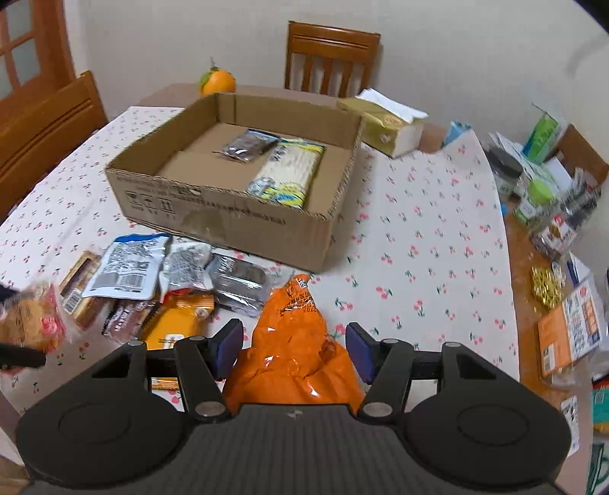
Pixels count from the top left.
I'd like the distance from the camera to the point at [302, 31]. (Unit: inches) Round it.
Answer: 35
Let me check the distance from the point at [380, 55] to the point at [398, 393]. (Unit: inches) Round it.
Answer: 51
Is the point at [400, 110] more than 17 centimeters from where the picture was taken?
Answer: yes
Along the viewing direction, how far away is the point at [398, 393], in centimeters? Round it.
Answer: 6
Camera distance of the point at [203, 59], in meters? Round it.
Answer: 1.11
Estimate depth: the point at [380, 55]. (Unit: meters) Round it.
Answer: 0.93
